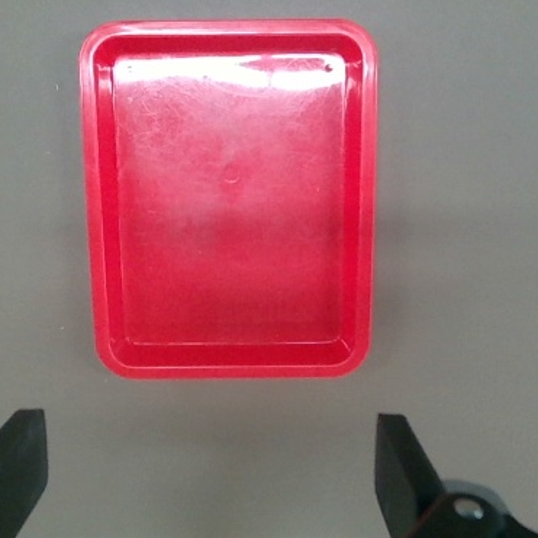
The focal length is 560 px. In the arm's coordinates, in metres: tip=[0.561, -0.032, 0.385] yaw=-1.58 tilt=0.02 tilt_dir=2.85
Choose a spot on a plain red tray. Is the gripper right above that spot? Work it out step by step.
Plain red tray: at (228, 132)
Spot straight below the gripper: (240, 228)
Error right in the image ≈ -0.010 m
Error up in the image ≈ 0.092 m
Image right, in the arm's axes = (cos(yaw), sin(yaw)) = (cos(-1.58), sin(-1.58)) = (-0.009, -1.000)
Image up, in the arm's axes = (-sin(yaw), cos(yaw)) = (1.000, -0.009)
Move = error right · image right + error up · image up = -0.010 · (-0.009, -1.000) + 0.092 · (1.000, -0.009) = (0.092, 0.009) m
Goal = tip + move = (0.561, -0.032) + (0.092, 0.009) = (0.653, -0.023) m
Length of the move = √(0.092² + 0.009²) = 0.092 m
Lined up (within 0.02 m)? 0.092 ≥ 0.02, so no
